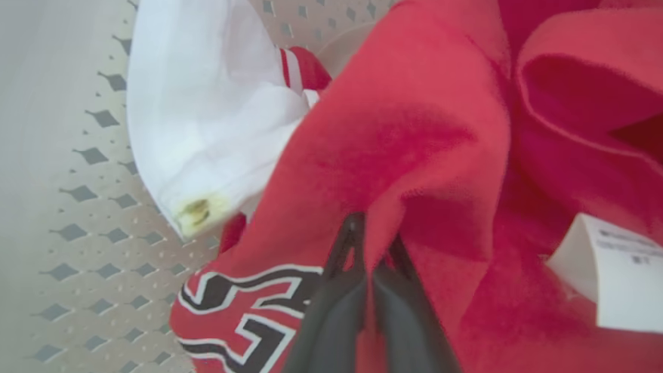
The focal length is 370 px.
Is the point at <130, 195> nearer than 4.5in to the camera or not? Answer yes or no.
No.
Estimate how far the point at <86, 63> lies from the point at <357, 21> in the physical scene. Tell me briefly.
4.1in
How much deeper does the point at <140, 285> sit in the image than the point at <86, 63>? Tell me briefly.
Around 1.4in deeper.
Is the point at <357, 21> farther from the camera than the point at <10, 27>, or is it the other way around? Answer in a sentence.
The point at <357, 21>, it's more distant.
